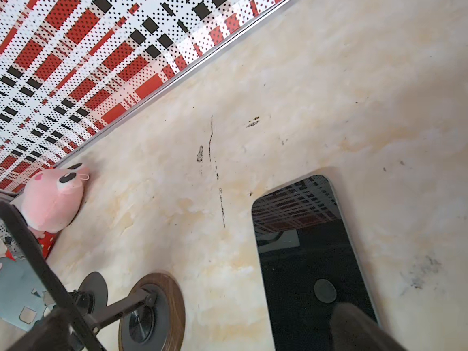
With the origin at the pink plush toy and x increasing to the right in the image, is the phone's x coordinate negative or positive?
a) positive b) negative
a
If this picture were rotated 180 degrees, would the pink plush toy end up to the left or right of the phone?
a) right b) left
a
With a dark bar growing down from the image's top, would the phone stay uncovered longer than the pink plush toy?
a) yes b) no
a
